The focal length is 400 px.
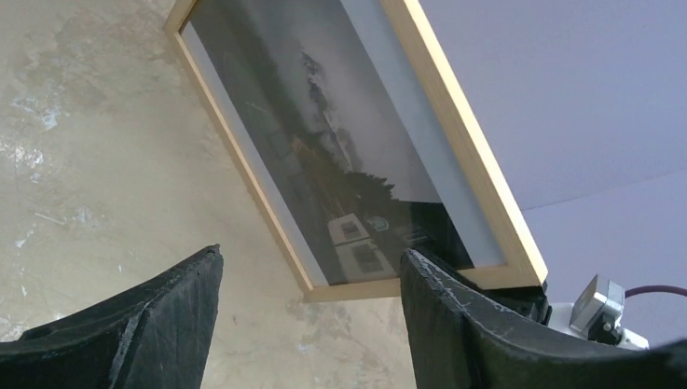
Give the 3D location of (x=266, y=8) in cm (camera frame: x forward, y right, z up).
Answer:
(41.2, -8.1, 19.3)

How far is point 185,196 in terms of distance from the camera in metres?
0.487

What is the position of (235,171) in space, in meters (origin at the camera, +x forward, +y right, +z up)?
(0.547, -0.149, 0.032)

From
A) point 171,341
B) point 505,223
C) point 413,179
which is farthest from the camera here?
point 413,179

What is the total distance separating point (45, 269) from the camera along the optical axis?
369 millimetres

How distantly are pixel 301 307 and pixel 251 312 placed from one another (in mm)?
81

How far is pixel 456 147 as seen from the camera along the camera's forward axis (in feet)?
1.069

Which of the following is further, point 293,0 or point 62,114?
point 62,114

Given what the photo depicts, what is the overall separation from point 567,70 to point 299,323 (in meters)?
0.674

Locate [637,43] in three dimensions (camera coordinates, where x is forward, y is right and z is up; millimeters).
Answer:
(699, 510, 262)

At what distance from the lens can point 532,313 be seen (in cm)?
33.9

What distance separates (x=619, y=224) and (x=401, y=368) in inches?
25.99

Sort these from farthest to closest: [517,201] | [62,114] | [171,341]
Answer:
[517,201] → [62,114] → [171,341]

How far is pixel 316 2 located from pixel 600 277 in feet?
1.152

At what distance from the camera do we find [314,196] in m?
0.487

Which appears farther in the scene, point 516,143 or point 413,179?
point 516,143

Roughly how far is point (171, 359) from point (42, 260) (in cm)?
36.5

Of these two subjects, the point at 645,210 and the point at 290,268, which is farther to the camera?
the point at 645,210

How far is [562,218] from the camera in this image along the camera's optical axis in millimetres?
1061

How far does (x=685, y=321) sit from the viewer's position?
77.5cm

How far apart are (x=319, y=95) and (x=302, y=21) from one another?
72mm

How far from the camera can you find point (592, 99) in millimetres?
811

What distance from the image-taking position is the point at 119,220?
427 millimetres
